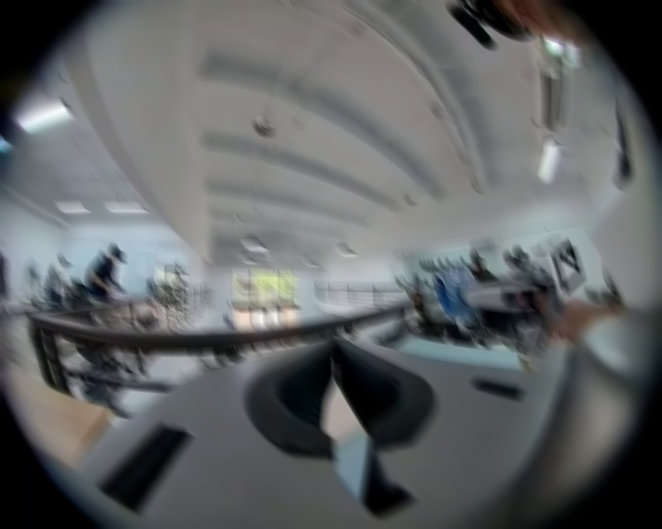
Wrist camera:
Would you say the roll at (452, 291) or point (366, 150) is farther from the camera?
point (366, 150)

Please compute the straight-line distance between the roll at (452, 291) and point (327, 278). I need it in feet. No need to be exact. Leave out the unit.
22

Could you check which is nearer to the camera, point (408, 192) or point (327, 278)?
point (408, 192)

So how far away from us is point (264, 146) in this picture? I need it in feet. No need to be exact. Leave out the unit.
8

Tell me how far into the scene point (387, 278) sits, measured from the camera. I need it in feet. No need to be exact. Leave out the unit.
18

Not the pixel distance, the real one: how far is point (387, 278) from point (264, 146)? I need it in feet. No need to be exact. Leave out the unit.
17

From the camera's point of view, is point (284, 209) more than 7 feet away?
Yes

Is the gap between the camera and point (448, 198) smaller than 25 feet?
Yes

